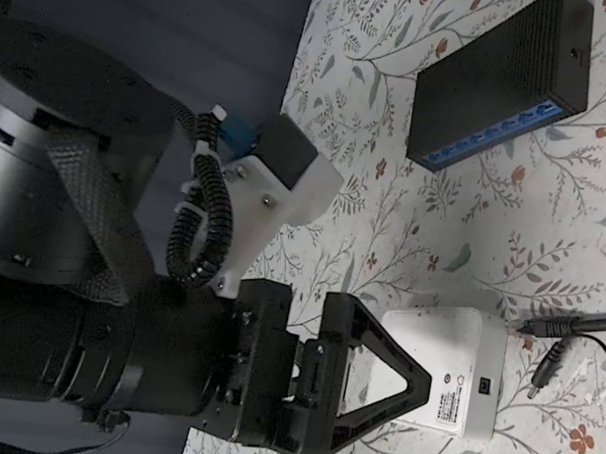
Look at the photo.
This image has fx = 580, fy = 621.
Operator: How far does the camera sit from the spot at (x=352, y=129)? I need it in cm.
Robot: 58.0 cm
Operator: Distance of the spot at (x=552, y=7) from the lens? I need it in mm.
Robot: 320 mm
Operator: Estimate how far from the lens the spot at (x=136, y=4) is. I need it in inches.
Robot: 29.8 in
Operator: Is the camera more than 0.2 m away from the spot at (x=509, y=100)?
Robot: Yes
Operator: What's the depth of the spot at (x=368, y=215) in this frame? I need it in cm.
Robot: 50.5 cm
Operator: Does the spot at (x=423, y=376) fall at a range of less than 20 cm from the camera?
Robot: No
